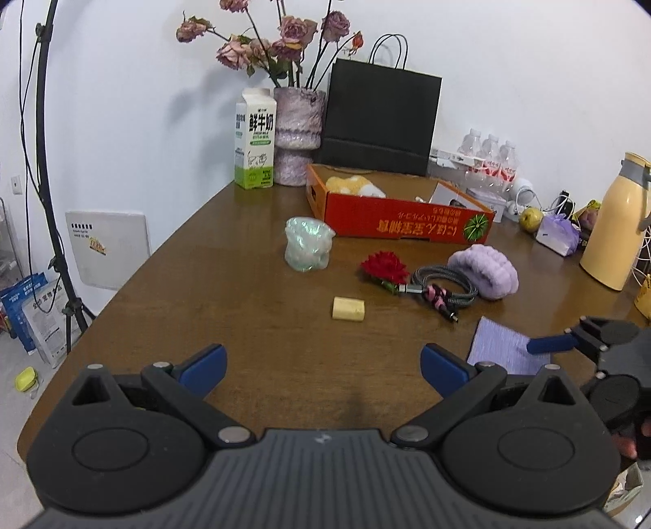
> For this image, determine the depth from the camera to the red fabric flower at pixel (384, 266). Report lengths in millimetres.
345
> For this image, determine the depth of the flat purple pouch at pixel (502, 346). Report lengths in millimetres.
275
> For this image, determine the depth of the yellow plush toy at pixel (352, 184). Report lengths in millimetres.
589
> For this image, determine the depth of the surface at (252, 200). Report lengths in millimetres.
592
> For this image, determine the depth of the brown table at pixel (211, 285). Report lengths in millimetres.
323
